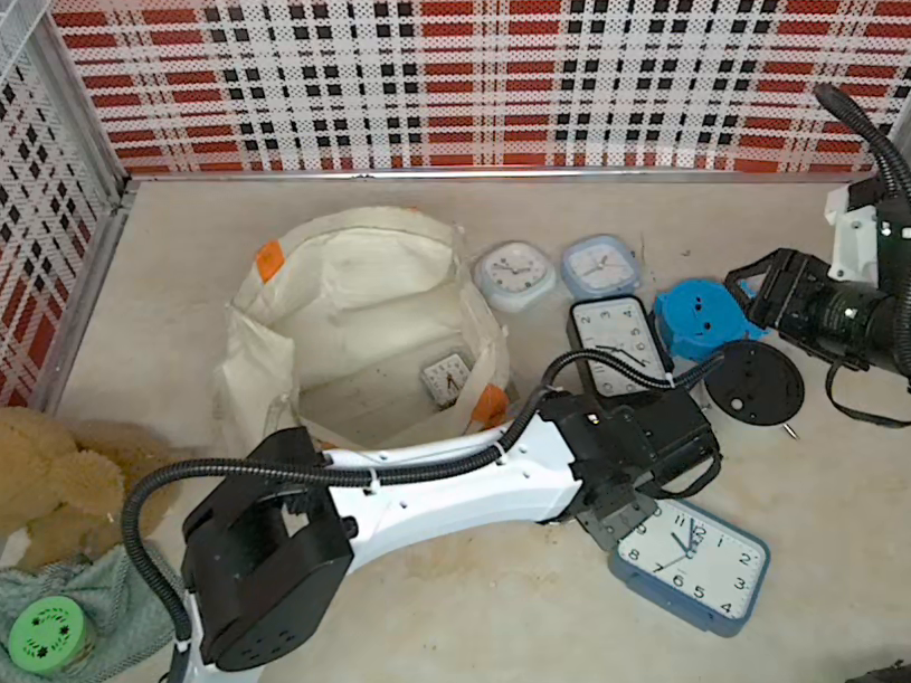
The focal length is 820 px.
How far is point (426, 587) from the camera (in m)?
0.847
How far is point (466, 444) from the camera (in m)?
0.536
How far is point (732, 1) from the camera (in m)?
1.060
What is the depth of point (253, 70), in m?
1.131
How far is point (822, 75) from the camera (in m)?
1.148
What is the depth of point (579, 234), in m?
1.156
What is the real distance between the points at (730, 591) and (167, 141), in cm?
96.7
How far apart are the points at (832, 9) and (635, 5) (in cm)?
25.6
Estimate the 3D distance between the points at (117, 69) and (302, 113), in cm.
25.4
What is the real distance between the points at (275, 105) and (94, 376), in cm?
44.5
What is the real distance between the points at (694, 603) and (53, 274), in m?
0.906
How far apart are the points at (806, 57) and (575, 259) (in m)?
0.427
